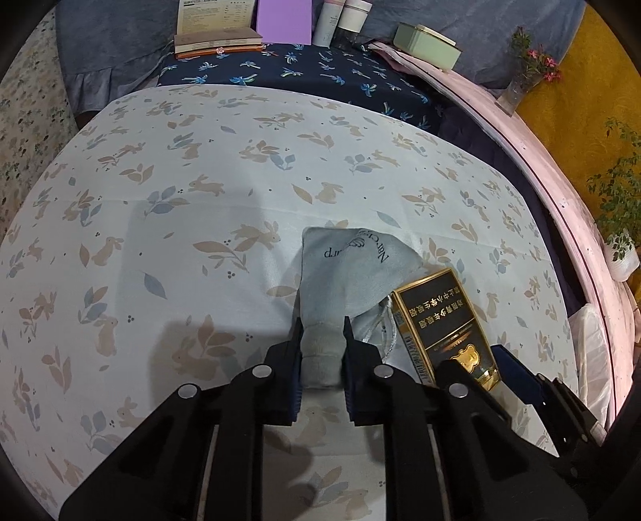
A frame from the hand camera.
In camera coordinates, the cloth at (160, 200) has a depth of 5.6 in.
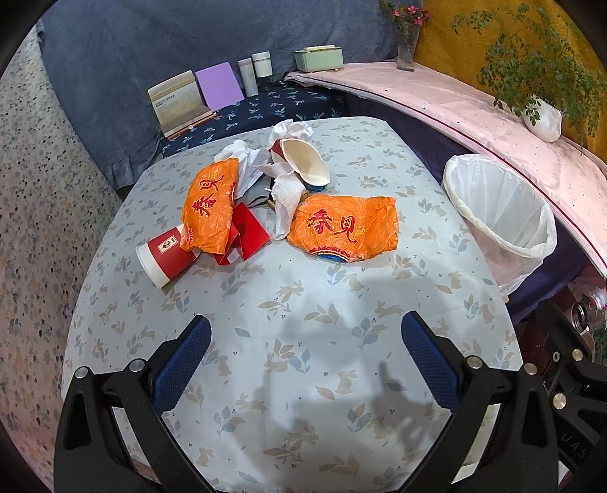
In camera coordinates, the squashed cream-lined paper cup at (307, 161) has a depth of 11.5 in.
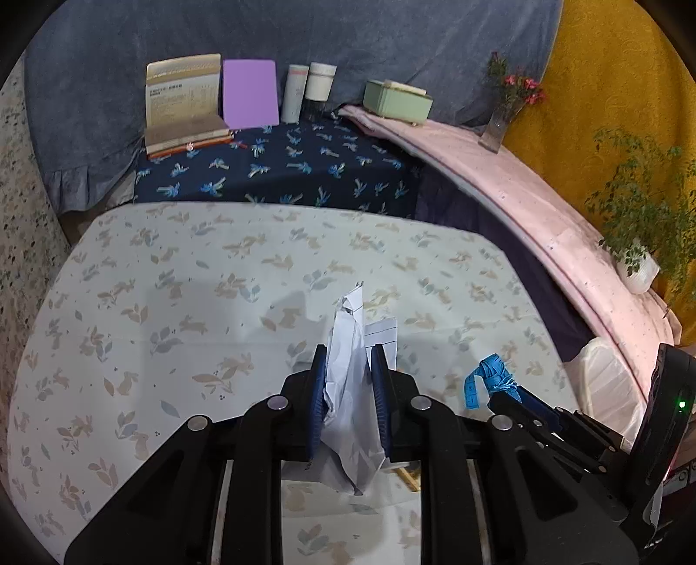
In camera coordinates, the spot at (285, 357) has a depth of 8.4 in.
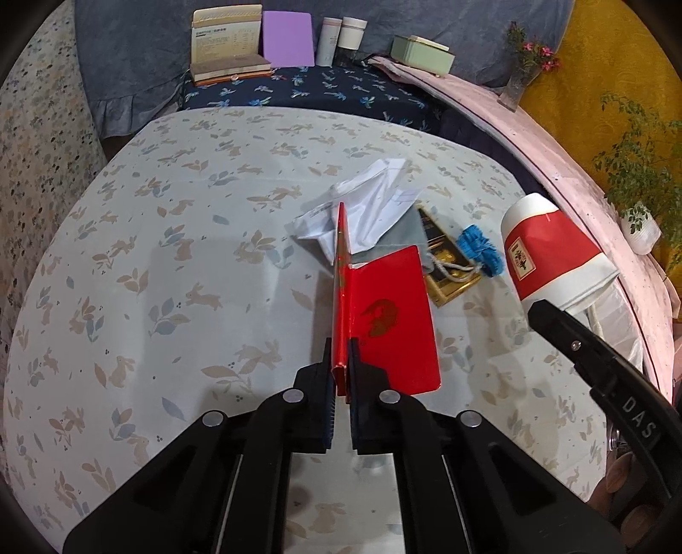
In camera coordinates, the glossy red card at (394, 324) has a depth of 4.8 in.
